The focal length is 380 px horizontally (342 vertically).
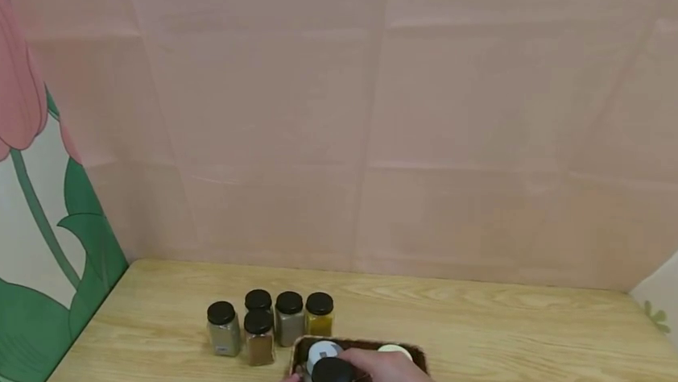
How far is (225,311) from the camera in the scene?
557 millimetres

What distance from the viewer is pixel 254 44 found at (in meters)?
0.543

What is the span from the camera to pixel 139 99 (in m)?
0.577

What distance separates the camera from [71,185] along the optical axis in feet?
1.967

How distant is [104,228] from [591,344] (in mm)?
906

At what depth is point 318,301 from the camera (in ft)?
1.940

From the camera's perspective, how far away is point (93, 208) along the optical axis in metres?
0.648

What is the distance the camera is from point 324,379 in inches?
15.32

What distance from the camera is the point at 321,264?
2.624ft

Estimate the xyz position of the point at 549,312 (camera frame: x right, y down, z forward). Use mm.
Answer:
(383, 251, 755)

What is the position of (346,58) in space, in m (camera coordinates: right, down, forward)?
(0.006, -0.199, 0.559)

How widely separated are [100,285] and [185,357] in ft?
0.836

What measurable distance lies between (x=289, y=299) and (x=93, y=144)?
1.463 ft

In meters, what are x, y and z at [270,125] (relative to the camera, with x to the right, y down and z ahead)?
(-0.110, -0.113, 0.612)

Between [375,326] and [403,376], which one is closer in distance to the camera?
[403,376]

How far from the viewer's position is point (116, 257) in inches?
29.19

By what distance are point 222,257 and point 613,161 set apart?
2.288ft

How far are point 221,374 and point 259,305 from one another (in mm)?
139

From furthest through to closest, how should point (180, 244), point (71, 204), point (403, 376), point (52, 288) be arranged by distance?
point (180, 244) > point (71, 204) > point (52, 288) > point (403, 376)

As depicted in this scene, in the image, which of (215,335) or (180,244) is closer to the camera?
(215,335)

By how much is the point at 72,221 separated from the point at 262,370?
0.428 meters

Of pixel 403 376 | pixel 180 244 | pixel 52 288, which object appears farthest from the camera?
pixel 180 244
